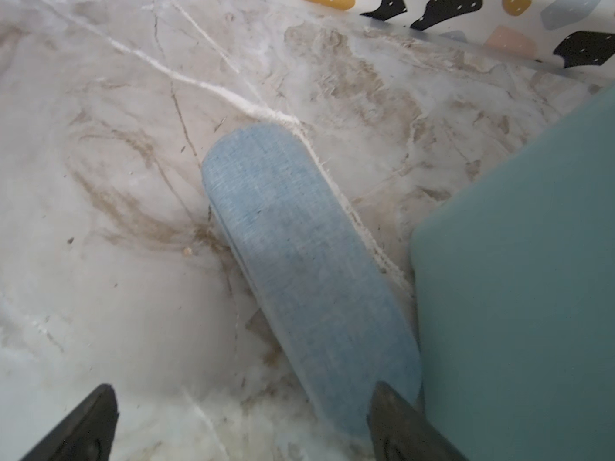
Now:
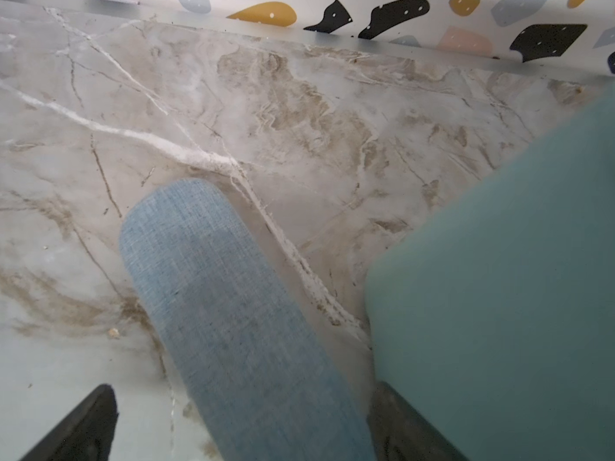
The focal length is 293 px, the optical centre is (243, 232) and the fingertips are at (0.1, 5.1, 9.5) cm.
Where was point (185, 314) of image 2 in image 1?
[266, 229]
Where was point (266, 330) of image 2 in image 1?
[335, 251]
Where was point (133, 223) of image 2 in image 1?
[218, 153]
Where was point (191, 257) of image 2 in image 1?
[272, 184]
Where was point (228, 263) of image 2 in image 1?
[304, 193]
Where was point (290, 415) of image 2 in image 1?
[355, 321]
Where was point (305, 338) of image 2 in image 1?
[368, 264]
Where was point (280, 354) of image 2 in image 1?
[347, 272]
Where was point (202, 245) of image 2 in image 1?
[281, 176]
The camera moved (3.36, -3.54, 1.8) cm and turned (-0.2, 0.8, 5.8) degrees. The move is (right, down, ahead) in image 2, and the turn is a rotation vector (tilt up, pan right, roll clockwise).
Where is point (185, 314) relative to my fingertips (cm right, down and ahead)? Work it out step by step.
Same point in image 1: (266, 229)
Lens distortion: small
With the camera's turn undone = (266, 229) rotated by (0.2, -0.8, -5.8) degrees = (261, 226)
Parallax in y = 226 - 314 = -88 px
Pixels from centre = 226 - 232 = -6 px
Depth = (focal length * move down - pixels from centre * move ahead) / parallax = (293 * (-3.54) - (-6) * 1.8) / (-88) = (-1037.22 - (-10.8)) / (-88) = -1026.42 / (-88) = 11.7 cm
Right of the camera ~ -2.3 cm
Down from the camera ~ 3.0 cm
Offset = (right, down, depth) - fingertips = (-2.3, 3.0, 11.7) - (0.1, 5.1, 9.5) = (-2.4, -2.1, 2.2) cm
Between the fingers? no
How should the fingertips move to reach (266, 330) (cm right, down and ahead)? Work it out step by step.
Same point in image 1: (335, 251)
Lens distortion: small
With the camera's turn undone = (335, 251) rotated by (0.2, -0.8, -5.8) degrees = (332, 241)
Parallax in y = 241 - 330 = -89 px
Pixels from centre = 241 - 232 = 9 px
Depth = (focal length * move down - pixels from centre * move ahead) / parallax = (293 * (-3.54) - 9 * 1.8) / (-89) = (-1037.22 - 16.2) / (-89) = -1053.42 / (-89) = 11.8 cm
Right of the camera ~ 0.9 cm
Down from the camera ~ 3.7 cm
Offset = (right, down, depth) - fingertips = (0.9, 3.7, 11.8) - (0.1, 5.1, 9.5) = (0.8, -1.4, 2.3) cm
Between the fingers? no
